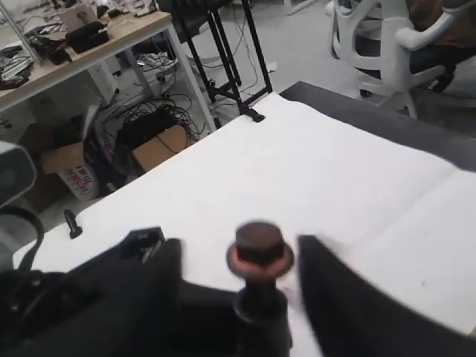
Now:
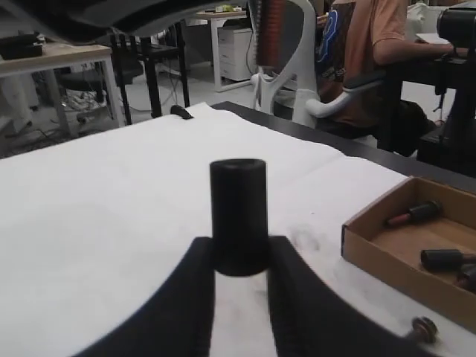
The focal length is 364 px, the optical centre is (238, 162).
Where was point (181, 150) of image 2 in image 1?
[256, 177]
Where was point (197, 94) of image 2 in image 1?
[269, 24]
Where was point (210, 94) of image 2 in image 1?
[282, 19]
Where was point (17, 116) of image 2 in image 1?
[105, 90]
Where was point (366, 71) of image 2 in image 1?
out of view
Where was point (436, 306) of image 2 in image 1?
out of view
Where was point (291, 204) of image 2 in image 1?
[393, 269]
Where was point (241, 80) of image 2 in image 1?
out of view
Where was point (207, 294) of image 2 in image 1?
on the gripper
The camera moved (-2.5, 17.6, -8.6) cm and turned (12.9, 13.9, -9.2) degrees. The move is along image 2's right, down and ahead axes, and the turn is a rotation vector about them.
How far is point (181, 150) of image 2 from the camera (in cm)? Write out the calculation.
Match in image 1: (256, 177)
Lens distortion: small
With the camera's turn undone = (256, 177) rotated by (-12.9, -13.9, 9.2) degrees = (156, 258)
Disparity in y = 258 − 150 = 108 px
Pixels from centre = 258 − 162 = 96 px
Depth = (focal length × move down − pixels from centre × move ahead) / disparity = (364 × 17.6 − 96 × (-8.6)) / 108 = (6406.4 − (-825.6)) / 108 = 7232 / 108 = 67.0 cm
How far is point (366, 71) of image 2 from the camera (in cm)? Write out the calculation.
Match in image 1: out of view, so can't triangulate
Depth by eye ≈ 147.1 cm
